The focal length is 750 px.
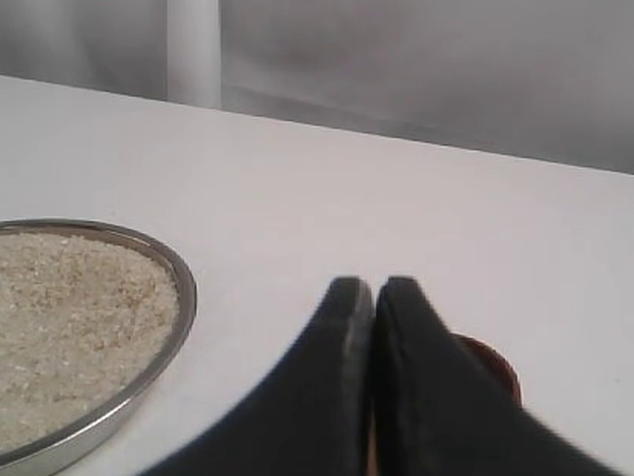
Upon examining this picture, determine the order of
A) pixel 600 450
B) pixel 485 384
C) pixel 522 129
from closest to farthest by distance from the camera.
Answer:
pixel 485 384 < pixel 600 450 < pixel 522 129

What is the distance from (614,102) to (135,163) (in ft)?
1.595

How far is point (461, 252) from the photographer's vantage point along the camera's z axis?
0.561 m

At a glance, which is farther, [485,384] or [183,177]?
[183,177]

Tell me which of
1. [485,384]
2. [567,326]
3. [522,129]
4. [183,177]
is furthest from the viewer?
[522,129]

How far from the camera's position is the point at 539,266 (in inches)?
21.45

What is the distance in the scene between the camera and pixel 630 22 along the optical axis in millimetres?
723

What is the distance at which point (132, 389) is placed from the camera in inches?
15.03

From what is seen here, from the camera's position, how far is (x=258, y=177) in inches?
26.71

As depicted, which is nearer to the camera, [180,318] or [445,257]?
[180,318]

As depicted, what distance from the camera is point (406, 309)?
109 mm

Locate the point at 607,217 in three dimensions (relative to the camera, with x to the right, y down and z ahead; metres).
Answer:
(0.237, -0.017, 0.609)

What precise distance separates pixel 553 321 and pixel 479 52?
1.357 ft

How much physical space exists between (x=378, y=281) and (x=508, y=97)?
383 mm

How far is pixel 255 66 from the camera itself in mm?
943

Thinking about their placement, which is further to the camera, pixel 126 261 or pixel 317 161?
pixel 317 161

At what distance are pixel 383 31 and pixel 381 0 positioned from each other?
0.035 m

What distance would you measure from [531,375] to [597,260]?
0.150m

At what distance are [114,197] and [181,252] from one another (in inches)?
4.51

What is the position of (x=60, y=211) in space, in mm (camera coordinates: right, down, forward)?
(-204, -23, 622)

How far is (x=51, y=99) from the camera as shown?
859mm

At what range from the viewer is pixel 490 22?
0.787 m

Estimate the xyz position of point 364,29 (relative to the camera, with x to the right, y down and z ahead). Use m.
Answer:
(0.055, -0.241, 0.858)
